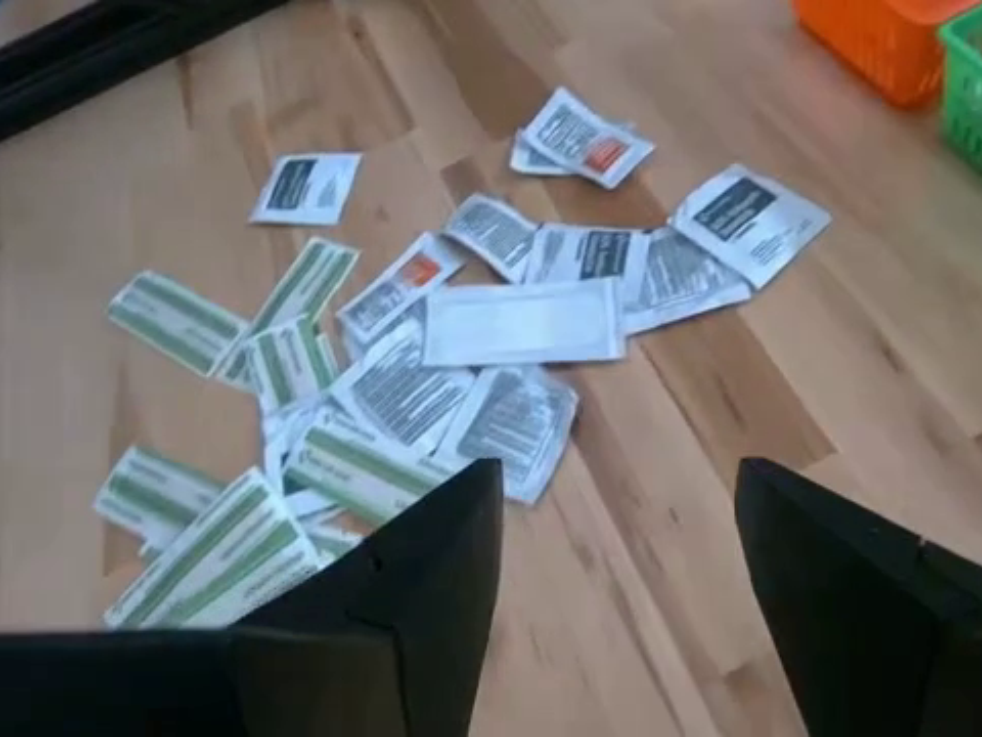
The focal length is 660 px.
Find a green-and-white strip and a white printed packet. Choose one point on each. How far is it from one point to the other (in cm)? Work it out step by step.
Green-and-white strip: at (189, 328), depth: about 34.5 cm
White printed packet: at (311, 183), depth: about 37.5 cm
Gap across the image: about 10.0 cm
Depth gap = 37.5 - 34.5 = 3.0 cm
Distance = sqrt(gap across the image^2 + depth gap^2) = sqrt(10.0^2 + 3.0^2) = 10.4 cm
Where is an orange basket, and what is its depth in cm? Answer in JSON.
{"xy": [878, 31], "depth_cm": 29.1}
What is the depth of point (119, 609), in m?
0.28
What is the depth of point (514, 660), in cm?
24.2
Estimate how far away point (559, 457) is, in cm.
27.2
